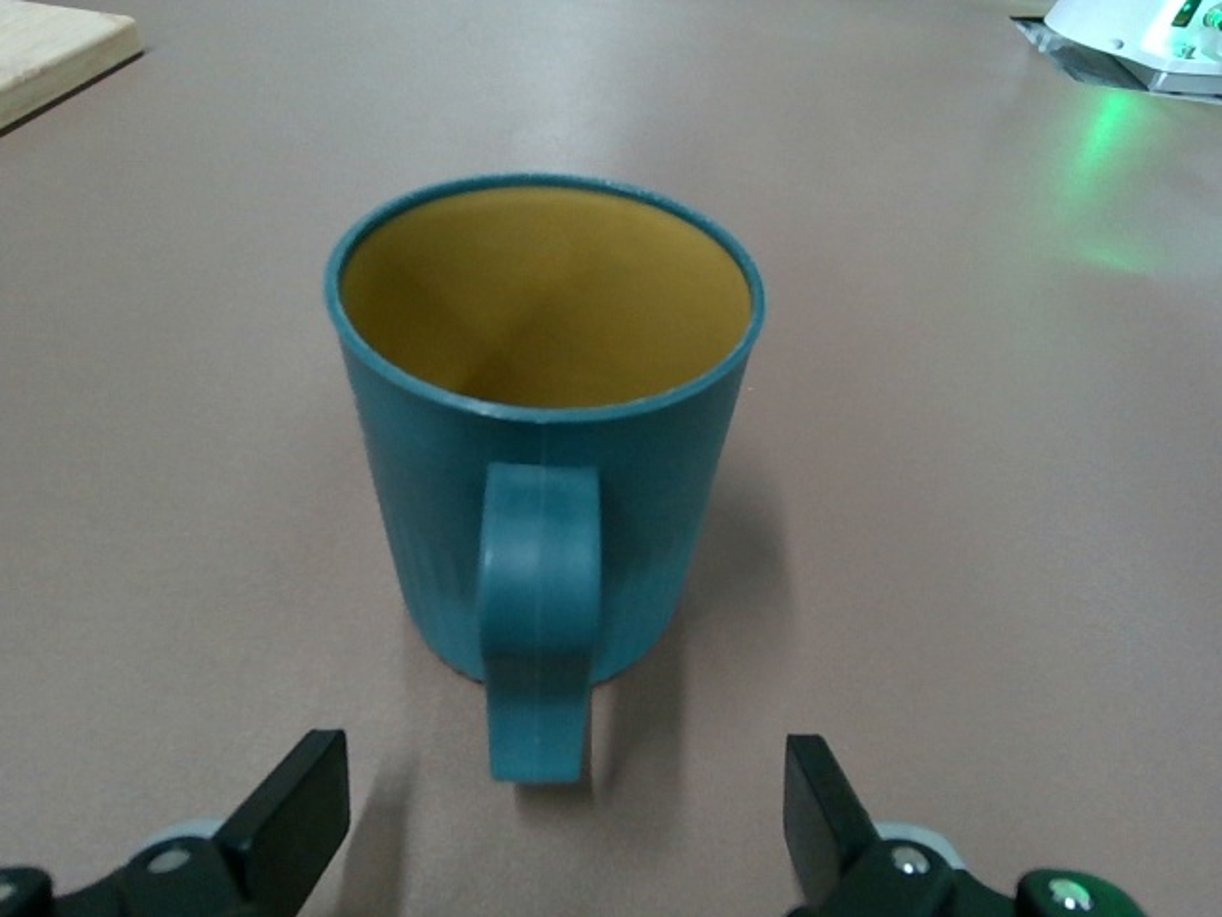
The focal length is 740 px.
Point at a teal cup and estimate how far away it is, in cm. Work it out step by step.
Pixel: (548, 333)
Endpoints: (514, 177), (638, 658)
Span in the image = sqrt((638 - 514)^2 + (658 - 177)^2) = 497 px
True span ≈ 11.2 cm
Depth = focal length * true span / span in the image = 740 * 11.2 / 497 = 16.7 cm
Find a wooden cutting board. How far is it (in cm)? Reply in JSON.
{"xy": [58, 48], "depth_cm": 37.6}
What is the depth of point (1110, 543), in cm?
22.7
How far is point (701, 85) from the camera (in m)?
0.485
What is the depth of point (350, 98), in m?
0.416
